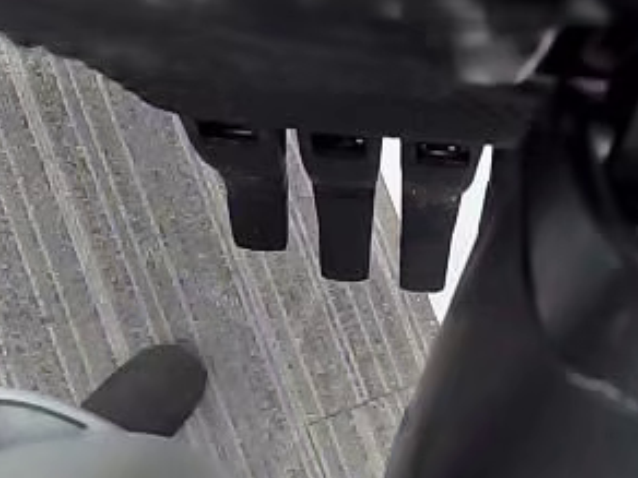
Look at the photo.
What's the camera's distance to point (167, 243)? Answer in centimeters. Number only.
64.2

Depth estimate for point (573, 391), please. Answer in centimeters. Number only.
5.4

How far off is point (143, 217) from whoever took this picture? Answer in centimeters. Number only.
64.6

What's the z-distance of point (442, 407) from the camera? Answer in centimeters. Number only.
6.7

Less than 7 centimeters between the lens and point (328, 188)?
no

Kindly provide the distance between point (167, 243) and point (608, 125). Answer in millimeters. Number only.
609

